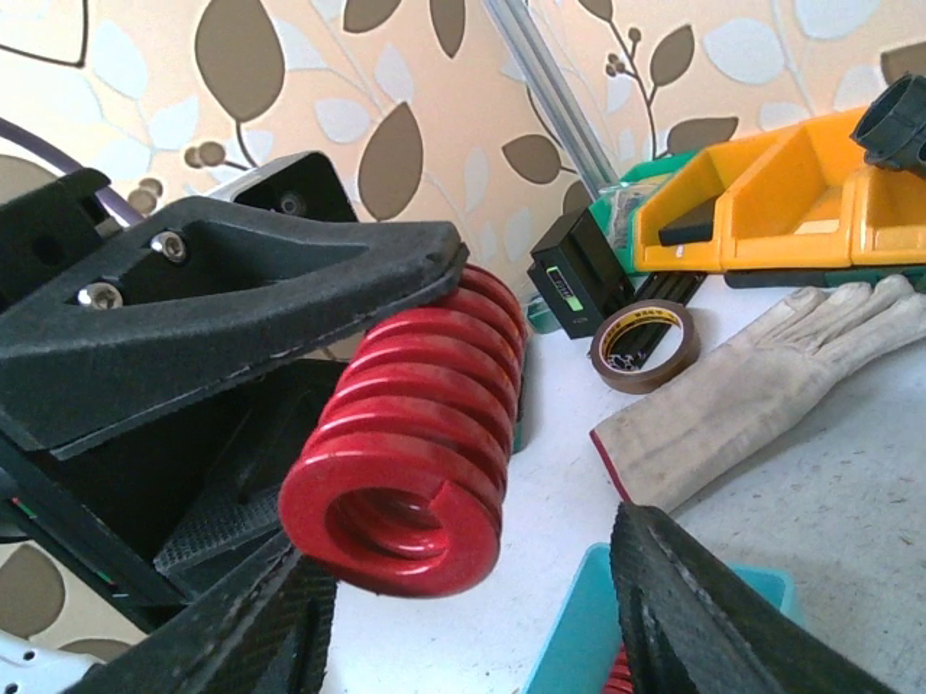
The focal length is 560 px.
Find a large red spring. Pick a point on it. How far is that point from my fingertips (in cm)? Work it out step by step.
Where the fingertips would meet: pixel (464, 538), depth: about 9.6 cm
Large red spring: pixel (420, 473), depth: about 6.8 cm
Ahead = object depth - fingertip depth = 6.8 - 9.6 = -2.8 cm
Right of the fingertips: about -0.6 cm
Down from the fingertips: about -1.7 cm
Total distance = sqrt(ahead^2 + right^2 + down^2) = sqrt((-2.8)^2 + (-0.6)^2 + (-1.7)^2) = 3.3 cm
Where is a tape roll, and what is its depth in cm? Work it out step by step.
Position in the image: (625, 379)
Edges: (600, 373), (690, 316)
Size in pixels = sqrt((690 - 600)^2 + (373 - 316)^2) = 107 px
Physical size: about 9.7 cm
Depth = focal length * physical size / size in pixels = 560 * 9.7 / 107 = 50.8 cm
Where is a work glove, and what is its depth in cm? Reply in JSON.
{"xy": [680, 437], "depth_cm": 41.8}
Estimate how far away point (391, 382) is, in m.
0.077
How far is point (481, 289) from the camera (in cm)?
10.1
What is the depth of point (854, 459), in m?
0.342
